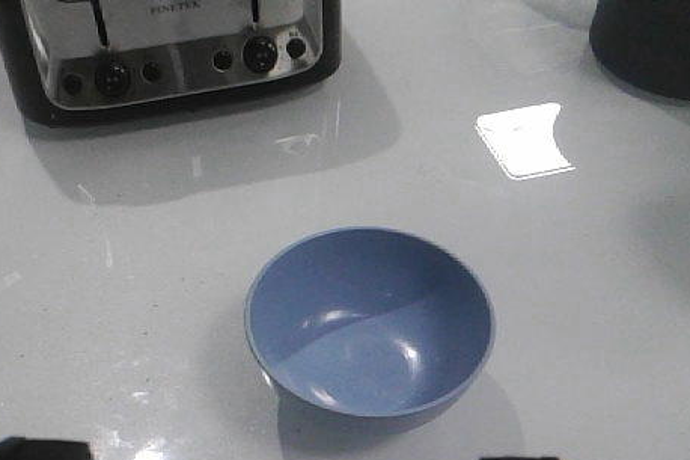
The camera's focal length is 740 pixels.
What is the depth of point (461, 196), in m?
0.535
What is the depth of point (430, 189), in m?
0.542
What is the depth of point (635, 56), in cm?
61.0
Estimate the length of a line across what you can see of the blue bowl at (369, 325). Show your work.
Actual span ≈ 13.1 cm
Edge pixels: (245, 320), (492, 326)
Span in the image = √((492 - 245)² + (326 - 320)²) = 247 px
